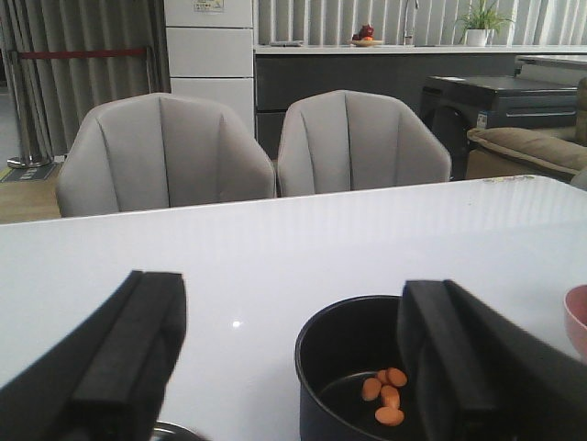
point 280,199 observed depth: 92 cm
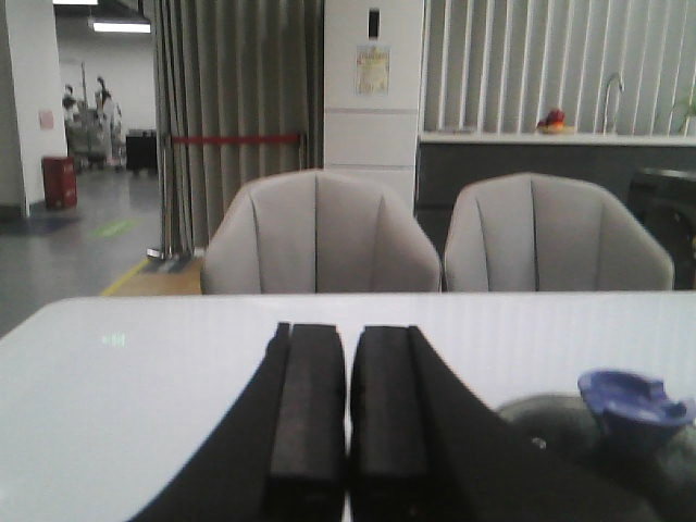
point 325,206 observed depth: 118 cm
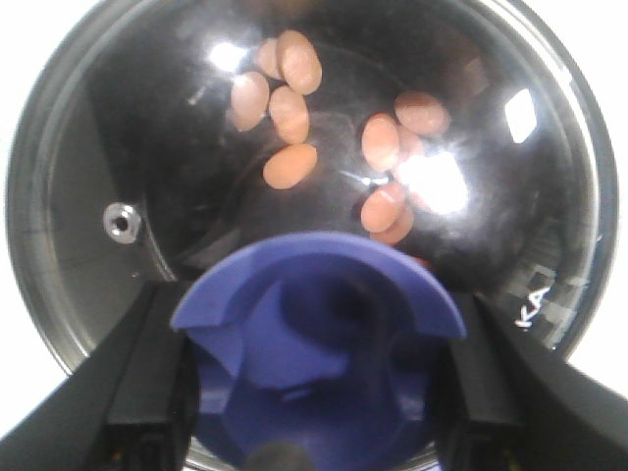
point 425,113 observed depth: 22 cm
